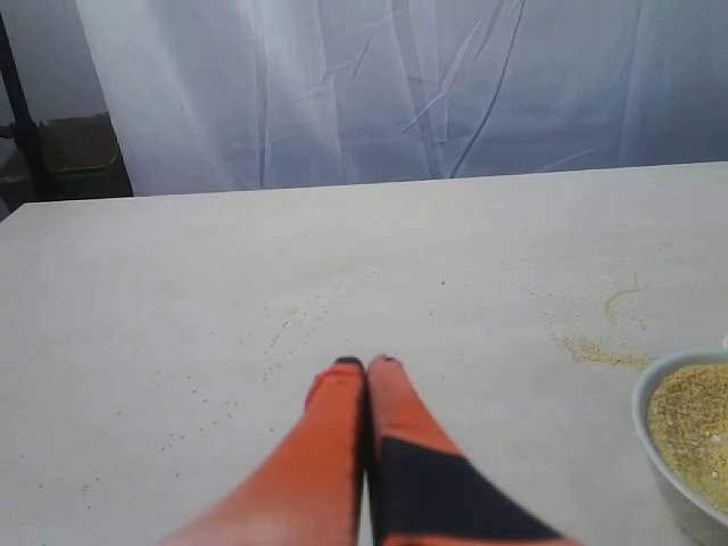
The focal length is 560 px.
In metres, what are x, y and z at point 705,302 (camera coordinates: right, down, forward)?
(0.268, 0.042, 0.442)

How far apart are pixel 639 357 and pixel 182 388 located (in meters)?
0.32

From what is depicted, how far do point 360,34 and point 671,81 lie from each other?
416 mm

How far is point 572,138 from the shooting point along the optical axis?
79.3 cm

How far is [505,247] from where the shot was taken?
1.767 ft

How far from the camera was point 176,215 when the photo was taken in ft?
2.14

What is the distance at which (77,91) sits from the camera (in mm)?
857

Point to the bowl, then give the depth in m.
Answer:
(672, 456), 0.264 m

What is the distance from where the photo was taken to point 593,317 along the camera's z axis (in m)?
0.43

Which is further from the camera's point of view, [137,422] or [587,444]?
[137,422]

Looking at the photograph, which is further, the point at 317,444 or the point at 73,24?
the point at 73,24

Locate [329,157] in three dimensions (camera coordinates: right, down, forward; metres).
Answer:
(-0.047, -0.130, 0.803)

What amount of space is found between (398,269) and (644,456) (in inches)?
9.96

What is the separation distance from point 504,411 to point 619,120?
568mm

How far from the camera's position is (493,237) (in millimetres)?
558

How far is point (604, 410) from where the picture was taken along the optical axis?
354mm

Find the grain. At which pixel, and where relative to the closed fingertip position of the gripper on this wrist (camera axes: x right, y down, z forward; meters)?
(693, 428), offset (0.165, 0.059, 0.166)

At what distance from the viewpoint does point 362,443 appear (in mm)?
98
